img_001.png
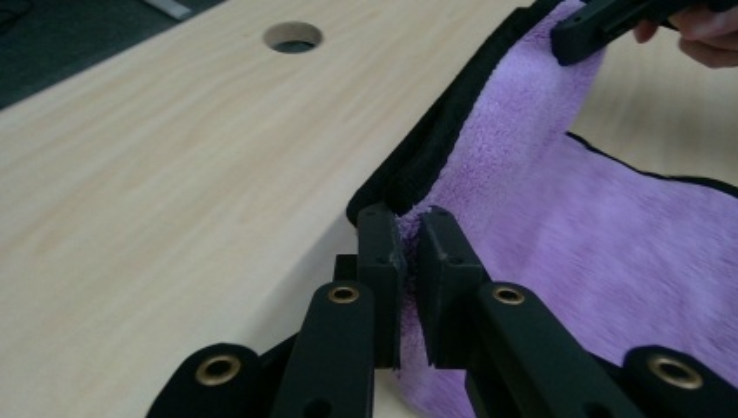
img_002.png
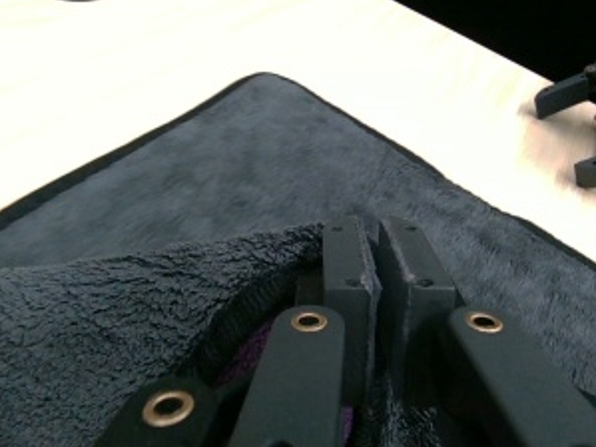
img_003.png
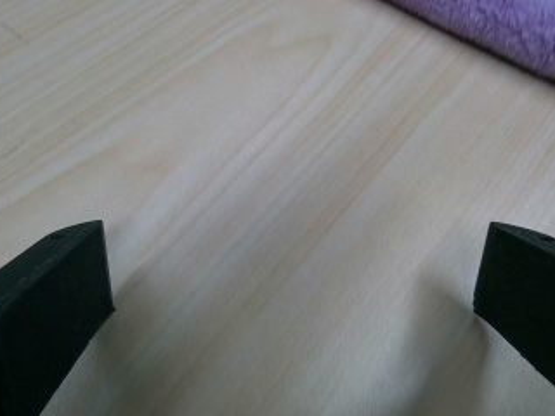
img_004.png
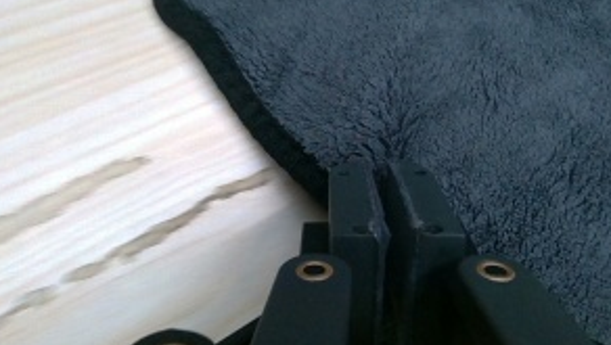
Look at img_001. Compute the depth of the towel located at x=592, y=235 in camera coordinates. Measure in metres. 0.207
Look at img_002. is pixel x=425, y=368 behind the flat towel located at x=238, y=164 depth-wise Nope
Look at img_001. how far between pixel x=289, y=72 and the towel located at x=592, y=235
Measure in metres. 0.234
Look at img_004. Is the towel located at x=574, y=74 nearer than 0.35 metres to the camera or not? Yep
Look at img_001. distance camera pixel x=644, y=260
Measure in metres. 0.201
